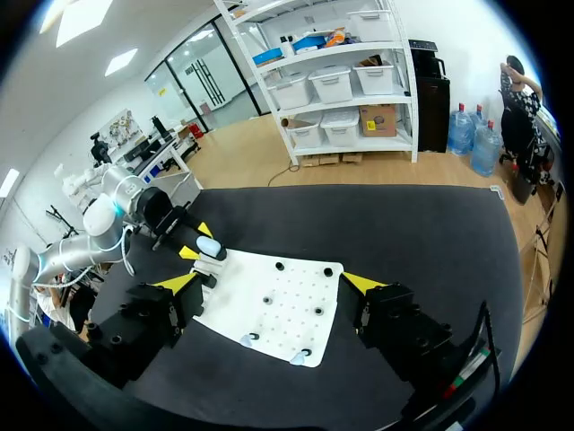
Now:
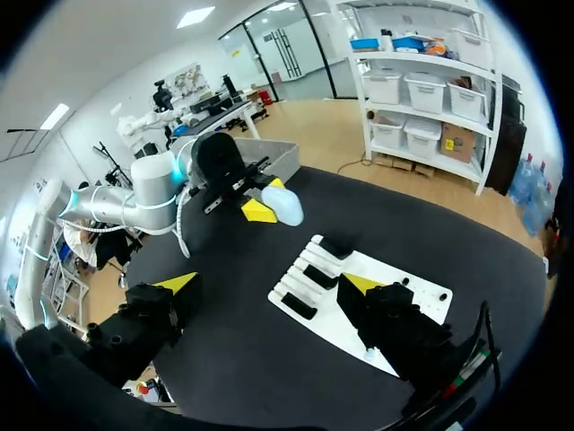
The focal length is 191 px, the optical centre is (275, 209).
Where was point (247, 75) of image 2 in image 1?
[175, 112]
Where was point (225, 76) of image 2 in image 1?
[154, 118]
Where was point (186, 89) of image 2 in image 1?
[121, 137]
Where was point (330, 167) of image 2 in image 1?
[261, 182]
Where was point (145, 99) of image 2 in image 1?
[85, 154]
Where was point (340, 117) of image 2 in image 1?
[265, 132]
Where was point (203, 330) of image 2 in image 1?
hidden
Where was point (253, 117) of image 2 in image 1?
[185, 153]
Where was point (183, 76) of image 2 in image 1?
[116, 125]
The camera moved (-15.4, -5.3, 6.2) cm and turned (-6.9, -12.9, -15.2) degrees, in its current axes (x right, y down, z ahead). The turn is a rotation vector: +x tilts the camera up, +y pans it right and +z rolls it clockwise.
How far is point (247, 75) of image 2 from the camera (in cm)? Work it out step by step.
Same point in image 1: (175, 112)
Lens distortion: too large to triangulate
Depth by eye ≈ 379.8 cm
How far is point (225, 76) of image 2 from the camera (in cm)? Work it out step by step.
Same point in image 1: (154, 118)
Lens distortion: too large to triangulate
Depth by eye ≈ 280.2 cm
